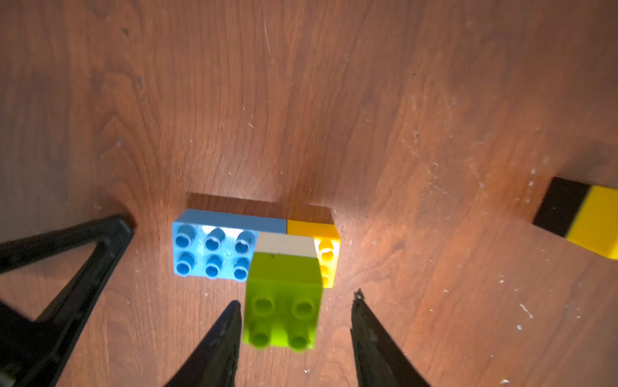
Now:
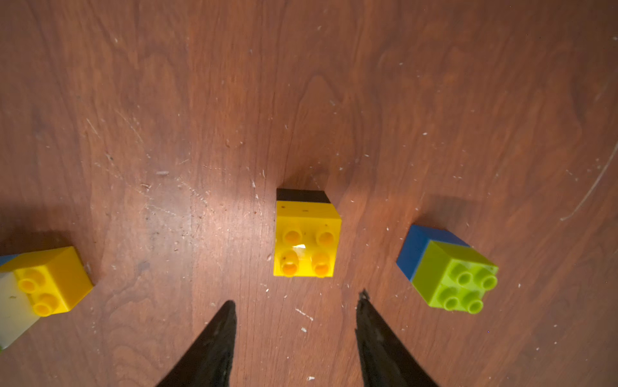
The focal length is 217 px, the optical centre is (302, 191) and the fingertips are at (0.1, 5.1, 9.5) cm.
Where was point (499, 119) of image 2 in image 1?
out of view
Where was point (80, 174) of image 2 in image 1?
[383, 149]
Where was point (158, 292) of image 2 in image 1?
[401, 273]
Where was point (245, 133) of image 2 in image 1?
[546, 118]
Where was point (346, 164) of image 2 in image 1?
out of view
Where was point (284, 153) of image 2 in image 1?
[572, 143]
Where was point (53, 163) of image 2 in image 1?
[365, 137]
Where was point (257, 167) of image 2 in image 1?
[543, 153]
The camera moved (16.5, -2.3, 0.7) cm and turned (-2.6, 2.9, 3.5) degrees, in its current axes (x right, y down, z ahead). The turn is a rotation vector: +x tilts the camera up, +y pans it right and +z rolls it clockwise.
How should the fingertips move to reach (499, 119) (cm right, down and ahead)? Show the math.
Match in image 1: out of view, so can't triangulate
Depth ≈ 13.5 cm
Right of the camera ≈ 12.3 cm
Down from the camera ≈ -4.2 cm
From the fingertips = (right, down, depth) - fingertips = (12.3, -4.2, 13.5) - (0.1, 5.1, 9.5) = (12.2, -9.3, 4.0) cm
Is that point where the fingertips would close? no
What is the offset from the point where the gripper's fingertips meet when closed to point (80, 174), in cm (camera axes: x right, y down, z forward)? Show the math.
Match in image 1: (383, 149)
Lens distortion: small
Without the rotation = (383, 149) rotated by (2.6, -2.9, -3.5) degrees = (368, 135)
Disparity in x = 368 - 80 = 288 px
Pixels from centre = 368 - 302 = 66 px
Depth = (focal length · move right - pixels from centre · move ahead) / disparity = (217 · 16.5 - 66 · 0.7) / 288 = (3580.5 - 46.2) / 288 = 3534.3 / 288 = 12.3 cm
Right of the camera = (x - centre x) · depth / focal length = (80 - 302) · 12.3 / 217 = -12.6 cm
Down from the camera = (y - centre y) · depth / focal length = (174 - 191) · 12.3 / 217 = -1.0 cm
From the fingertips = (right, down, depth) - fingertips = (-12.6, -1.0, 12.3) - (0.1, 5.1, 9.5) = (-12.7, -6.1, 2.8) cm
Is that point where the fingertips would close? no
